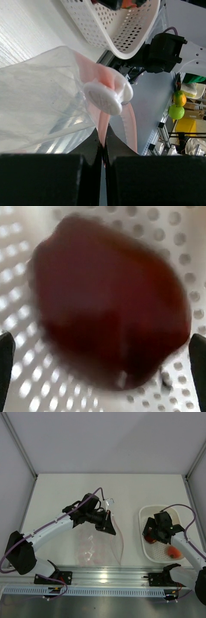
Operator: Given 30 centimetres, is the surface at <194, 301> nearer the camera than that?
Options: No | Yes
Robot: Yes
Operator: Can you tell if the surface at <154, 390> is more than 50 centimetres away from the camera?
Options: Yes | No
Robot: No
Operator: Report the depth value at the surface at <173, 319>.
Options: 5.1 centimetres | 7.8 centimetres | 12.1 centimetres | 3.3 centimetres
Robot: 12.1 centimetres
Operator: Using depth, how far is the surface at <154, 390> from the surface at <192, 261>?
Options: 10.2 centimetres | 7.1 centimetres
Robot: 10.2 centimetres
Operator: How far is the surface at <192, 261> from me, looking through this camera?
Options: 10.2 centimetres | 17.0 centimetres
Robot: 17.0 centimetres
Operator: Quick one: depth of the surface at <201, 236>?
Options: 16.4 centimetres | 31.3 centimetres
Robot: 16.4 centimetres
